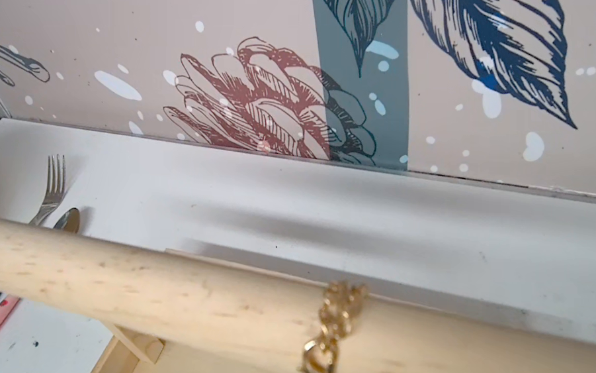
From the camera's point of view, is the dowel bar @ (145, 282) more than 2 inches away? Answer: yes
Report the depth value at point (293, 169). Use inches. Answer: That's 19.1 inches.
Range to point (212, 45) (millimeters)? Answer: 480 millimeters, roughly.
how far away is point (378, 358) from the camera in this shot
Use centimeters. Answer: That's 7.7 centimeters.
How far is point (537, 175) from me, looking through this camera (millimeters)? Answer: About 428 millimeters from the camera.
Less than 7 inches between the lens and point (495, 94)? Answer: no
